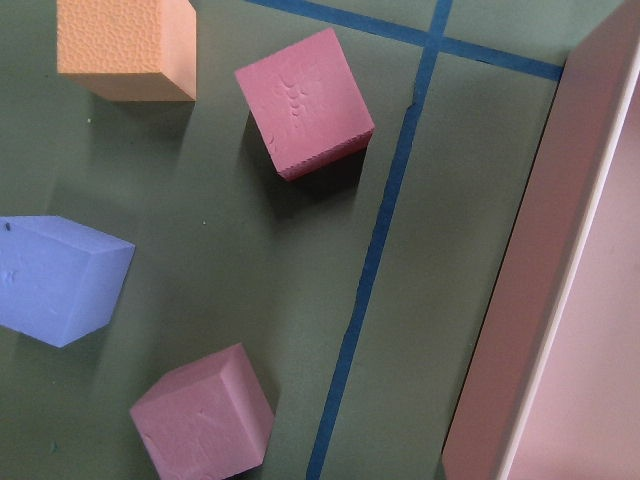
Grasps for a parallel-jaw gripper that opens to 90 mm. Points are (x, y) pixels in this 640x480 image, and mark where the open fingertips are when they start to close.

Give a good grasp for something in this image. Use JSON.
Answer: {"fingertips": [[248, 140], [369, 86]]}

